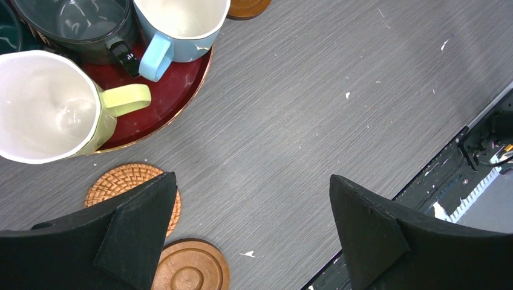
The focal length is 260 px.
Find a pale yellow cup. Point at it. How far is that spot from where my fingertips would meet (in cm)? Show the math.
Where the fingertips would meet: pixel (252, 178), depth ≈ 14.9 cm
Pale yellow cup: pixel (48, 106), depth ≈ 26.3 cm
Forward = object depth − fingertip depth = 26.3 − 14.9 = 11.4 cm
Right of the fingertips ≈ -20.9 cm
Down from the fingertips ≈ -5.9 cm
Total distance = √(forward² + right² + down²) = √(11.4² + (-20.9)² + (-5.9)²) = 24.5 cm
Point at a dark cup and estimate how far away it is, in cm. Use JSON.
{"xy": [84, 24], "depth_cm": 29.1}
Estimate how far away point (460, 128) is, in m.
0.487
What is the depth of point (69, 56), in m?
0.238
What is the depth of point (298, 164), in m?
0.386
